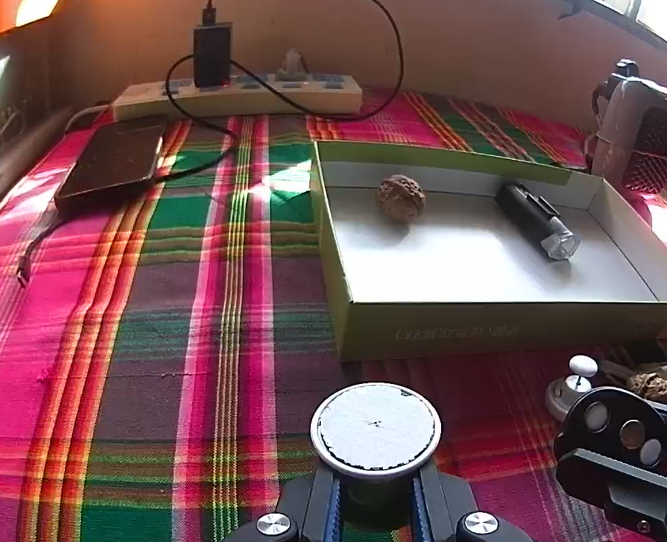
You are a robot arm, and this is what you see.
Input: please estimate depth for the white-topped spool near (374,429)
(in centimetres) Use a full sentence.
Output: Looking through the camera, the white-topped spool near (374,429) is about 10.1 cm away.
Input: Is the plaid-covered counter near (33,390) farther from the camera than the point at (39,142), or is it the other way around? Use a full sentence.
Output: Out of the plaid-covered counter near (33,390) and the point at (39,142), the one further from the camera is the point at (39,142).
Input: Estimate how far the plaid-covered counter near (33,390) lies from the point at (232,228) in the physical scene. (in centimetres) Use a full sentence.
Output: The segment joining the point at (232,228) and the plaid-covered counter near (33,390) has a length of 13.9 cm.
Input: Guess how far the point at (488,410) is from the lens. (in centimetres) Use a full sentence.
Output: The camera is separated from the point at (488,410) by 16.0 cm.
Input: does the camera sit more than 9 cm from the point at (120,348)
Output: Yes
